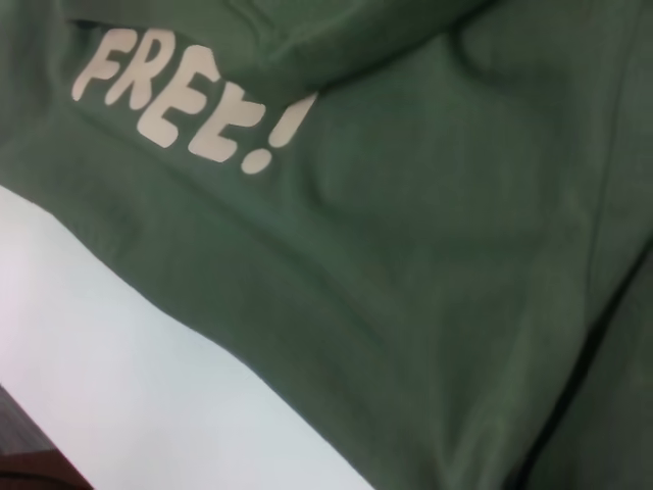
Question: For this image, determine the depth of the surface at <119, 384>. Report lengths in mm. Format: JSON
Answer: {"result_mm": 326}

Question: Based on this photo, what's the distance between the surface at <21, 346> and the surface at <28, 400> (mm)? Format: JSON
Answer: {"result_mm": 36}

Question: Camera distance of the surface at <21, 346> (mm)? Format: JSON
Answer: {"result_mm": 385}

